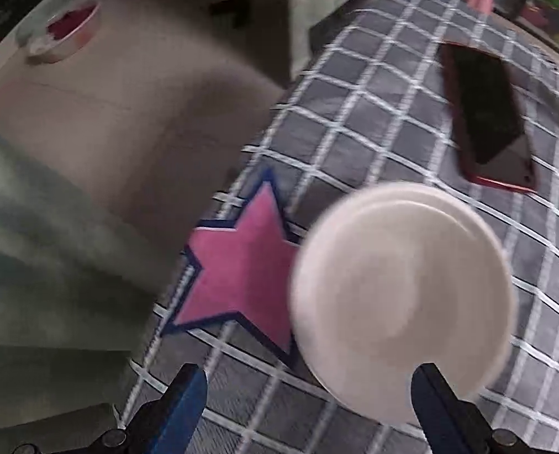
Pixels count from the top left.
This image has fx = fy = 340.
> If I drew a straight line from the red case at (489, 116) to the white plate at (401, 301), how long would it be (centimetres)? Answer in a sentence.
The vector from the red case at (489, 116) to the white plate at (401, 301) has a length of 18.8 cm.
> How far away does the white plate at (401, 301) sit from the point where this was shot (centimetres)? Answer in a sentence.
From the viewpoint of this photo, the white plate at (401, 301) is 19.5 cm away.
> Is the spot at pixel (256, 110) nearer to the camera than the red case at (489, 116), or the other way round? Answer in a sentence.
Of the two, the red case at (489, 116) and the spot at pixel (256, 110), the one nearest the camera is the red case at (489, 116).
